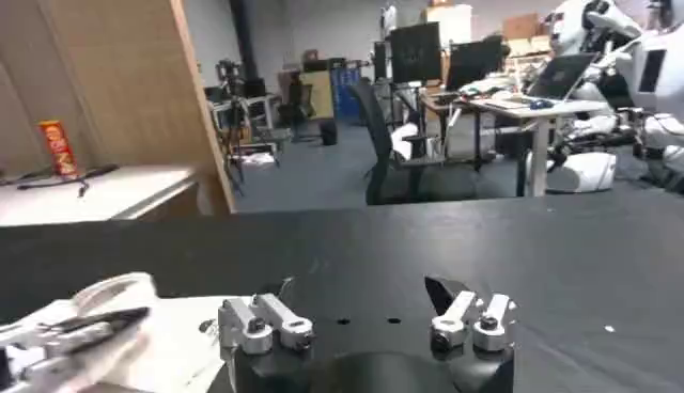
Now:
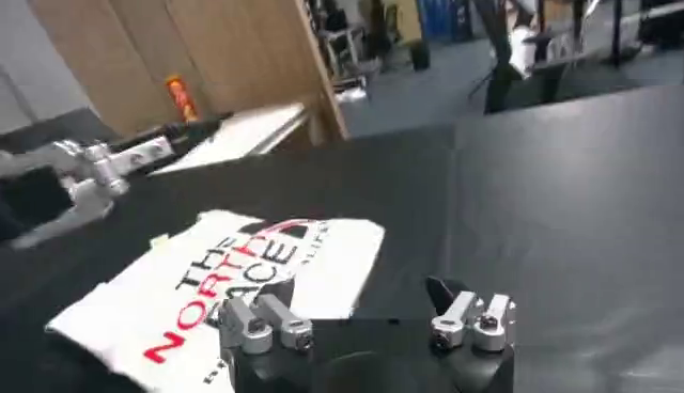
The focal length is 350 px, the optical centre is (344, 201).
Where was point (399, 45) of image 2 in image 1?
[311, 119]
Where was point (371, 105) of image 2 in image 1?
[277, 172]
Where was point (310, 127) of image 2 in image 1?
[197, 193]
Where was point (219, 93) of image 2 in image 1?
[105, 144]
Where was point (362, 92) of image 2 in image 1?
[271, 158]
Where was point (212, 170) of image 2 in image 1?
[66, 230]
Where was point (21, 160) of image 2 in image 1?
out of view
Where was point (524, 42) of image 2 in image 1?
[403, 139]
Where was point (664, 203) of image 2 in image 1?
[409, 298]
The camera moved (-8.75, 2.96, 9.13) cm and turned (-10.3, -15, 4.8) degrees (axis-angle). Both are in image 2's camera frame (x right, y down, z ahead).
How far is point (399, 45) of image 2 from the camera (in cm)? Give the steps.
In image 1: (311, 119)
Lens distortion: small
With the camera's turn undone = (311, 119) rotated by (10.3, 15, -4.8) degrees = (394, 47)
Disparity in x = 394 - 399 = -5 px, too small to triangulate
Depth by eye ≈ 608.9 cm
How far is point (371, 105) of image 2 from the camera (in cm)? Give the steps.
In image 1: (277, 172)
Lens distortion: small
With the camera's turn undone = (277, 172) rotated by (10.3, 15, -4.8) degrees = (364, 110)
Disparity in x = 364 - 371 = -7 px, too small to triangulate
Depth by eye ≈ 427.7 cm
